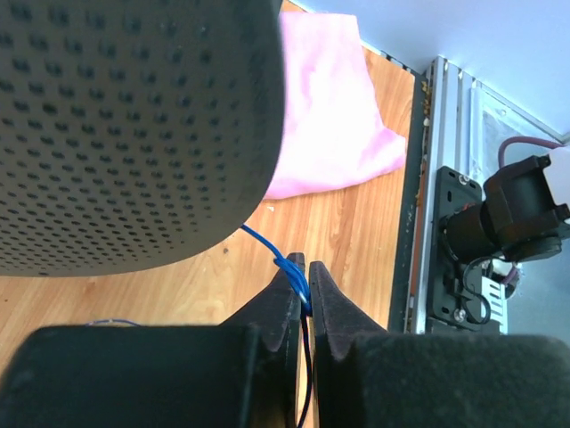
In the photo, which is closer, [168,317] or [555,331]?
[168,317]

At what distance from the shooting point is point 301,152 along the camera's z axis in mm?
373

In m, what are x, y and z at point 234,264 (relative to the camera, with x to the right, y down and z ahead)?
(-0.043, 0.044, 0.339)

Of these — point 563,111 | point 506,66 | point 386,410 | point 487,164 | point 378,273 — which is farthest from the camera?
point 563,111

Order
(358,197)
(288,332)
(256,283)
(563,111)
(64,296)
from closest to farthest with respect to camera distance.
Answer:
1. (288,332)
2. (64,296)
3. (256,283)
4. (358,197)
5. (563,111)

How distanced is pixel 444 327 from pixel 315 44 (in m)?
0.345

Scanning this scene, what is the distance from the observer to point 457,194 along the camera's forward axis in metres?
0.473

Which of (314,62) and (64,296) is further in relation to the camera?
(314,62)

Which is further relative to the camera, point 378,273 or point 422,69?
point 422,69

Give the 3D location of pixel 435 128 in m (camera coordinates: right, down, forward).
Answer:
(0.210, -0.118, 0.523)

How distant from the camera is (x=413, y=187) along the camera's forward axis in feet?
1.583

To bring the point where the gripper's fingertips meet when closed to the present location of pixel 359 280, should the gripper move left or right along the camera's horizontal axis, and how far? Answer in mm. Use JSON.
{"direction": "right", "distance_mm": 67}

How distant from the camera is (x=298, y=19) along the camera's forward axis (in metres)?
0.437

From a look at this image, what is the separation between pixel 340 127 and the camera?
1.340ft

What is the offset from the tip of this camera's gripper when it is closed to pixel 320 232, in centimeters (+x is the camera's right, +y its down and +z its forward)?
(2.7, -0.2, 23.7)

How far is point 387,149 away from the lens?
0.428m

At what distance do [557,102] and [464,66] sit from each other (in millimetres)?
173

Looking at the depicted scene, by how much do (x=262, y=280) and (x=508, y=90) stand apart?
547mm

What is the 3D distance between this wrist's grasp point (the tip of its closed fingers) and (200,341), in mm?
116

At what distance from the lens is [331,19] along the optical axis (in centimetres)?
45.8

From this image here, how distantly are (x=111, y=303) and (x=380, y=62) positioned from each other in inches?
17.47

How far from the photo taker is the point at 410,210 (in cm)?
46.3

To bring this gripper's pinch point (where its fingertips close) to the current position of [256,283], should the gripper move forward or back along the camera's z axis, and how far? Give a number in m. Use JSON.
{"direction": "forward", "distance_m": 0.192}

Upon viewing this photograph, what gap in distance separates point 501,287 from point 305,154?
30.0 cm

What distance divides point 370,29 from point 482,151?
0.249 metres

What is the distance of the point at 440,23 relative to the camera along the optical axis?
55.2 centimetres

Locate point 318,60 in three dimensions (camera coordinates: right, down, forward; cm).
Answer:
(3.8, -17.1, 42.8)
